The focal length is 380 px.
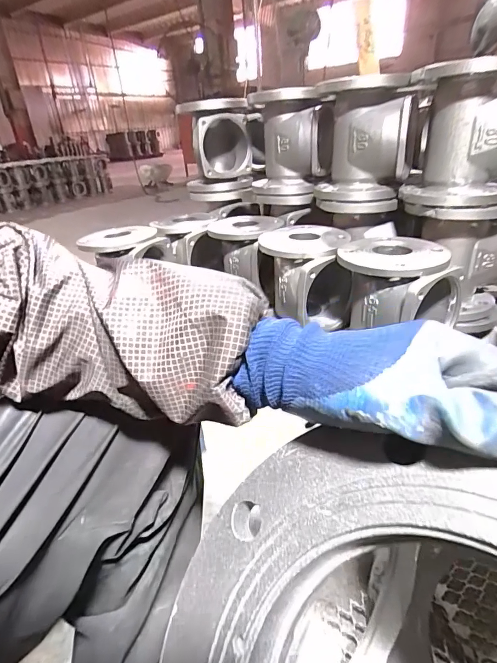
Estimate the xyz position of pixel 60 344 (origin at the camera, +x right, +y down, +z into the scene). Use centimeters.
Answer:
(-11.8, 0.8, 24.3)

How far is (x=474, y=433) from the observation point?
168 millimetres

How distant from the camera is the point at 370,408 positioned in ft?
0.60

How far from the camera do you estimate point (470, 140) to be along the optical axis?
0.64 metres

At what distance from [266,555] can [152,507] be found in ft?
0.41

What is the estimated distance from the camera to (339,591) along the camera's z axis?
55.6cm

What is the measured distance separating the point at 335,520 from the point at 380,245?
571 millimetres

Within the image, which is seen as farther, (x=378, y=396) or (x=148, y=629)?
(x=148, y=629)

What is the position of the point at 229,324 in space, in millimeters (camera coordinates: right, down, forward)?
(-11, -4, 209)

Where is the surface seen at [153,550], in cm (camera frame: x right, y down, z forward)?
(-8.4, 19.5, 34.3)

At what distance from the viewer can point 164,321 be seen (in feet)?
0.75

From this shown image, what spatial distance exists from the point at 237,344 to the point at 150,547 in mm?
239

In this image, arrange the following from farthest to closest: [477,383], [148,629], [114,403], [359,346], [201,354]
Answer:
[148,629] > [114,403] > [201,354] > [359,346] > [477,383]

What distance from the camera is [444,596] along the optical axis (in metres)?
0.54

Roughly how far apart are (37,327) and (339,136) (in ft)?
2.44

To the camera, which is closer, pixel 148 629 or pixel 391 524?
pixel 391 524

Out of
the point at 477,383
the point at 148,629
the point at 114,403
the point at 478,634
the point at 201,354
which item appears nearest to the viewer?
the point at 477,383

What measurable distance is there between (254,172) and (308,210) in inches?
11.18

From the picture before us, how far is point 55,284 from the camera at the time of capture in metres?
0.24

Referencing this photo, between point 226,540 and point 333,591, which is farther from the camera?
point 333,591

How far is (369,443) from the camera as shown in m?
0.22

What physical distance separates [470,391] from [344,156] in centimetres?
73.4

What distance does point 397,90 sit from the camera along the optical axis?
2.317 feet
